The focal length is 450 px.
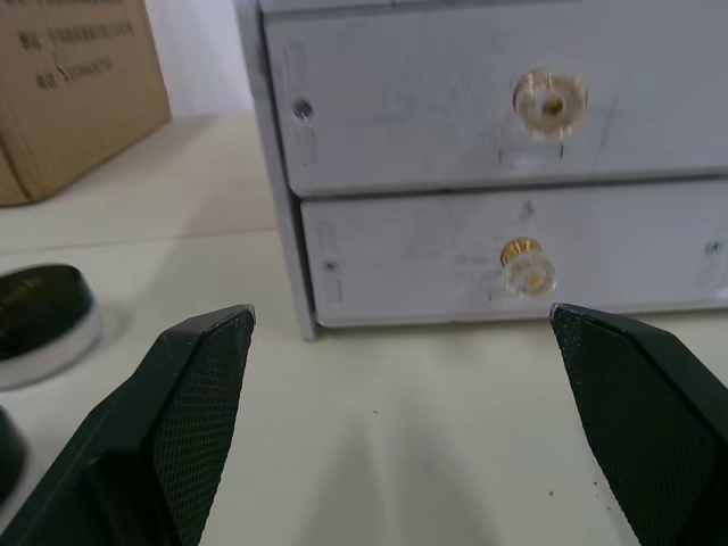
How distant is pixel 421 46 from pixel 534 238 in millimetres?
72

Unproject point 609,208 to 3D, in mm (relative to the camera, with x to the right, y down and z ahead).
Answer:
(81, -19, 143)

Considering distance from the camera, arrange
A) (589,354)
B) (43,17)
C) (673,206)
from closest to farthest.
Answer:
(589,354)
(673,206)
(43,17)

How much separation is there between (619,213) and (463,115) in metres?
0.063

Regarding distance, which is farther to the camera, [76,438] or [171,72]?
[171,72]

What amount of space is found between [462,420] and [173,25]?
653 mm

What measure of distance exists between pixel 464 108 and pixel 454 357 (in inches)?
3.27

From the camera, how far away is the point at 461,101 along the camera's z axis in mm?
125

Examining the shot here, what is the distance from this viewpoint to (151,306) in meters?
0.209

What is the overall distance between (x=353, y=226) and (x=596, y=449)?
94mm

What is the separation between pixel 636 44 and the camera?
117mm

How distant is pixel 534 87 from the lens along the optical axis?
0.122 meters

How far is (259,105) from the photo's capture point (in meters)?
0.130

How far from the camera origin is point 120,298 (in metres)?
0.218

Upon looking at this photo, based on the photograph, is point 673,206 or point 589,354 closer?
point 589,354

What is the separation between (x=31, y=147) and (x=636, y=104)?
405 mm

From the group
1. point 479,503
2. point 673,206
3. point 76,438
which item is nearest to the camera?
point 76,438

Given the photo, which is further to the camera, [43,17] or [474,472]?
[43,17]

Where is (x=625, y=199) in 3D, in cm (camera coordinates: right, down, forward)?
(8.5, -2.2, 14.1)

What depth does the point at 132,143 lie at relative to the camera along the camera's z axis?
0.500m

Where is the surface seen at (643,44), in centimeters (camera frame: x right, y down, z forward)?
(7.6, -5.9, 11.7)

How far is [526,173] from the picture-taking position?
13.6cm

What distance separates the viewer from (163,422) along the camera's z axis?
0.060 meters
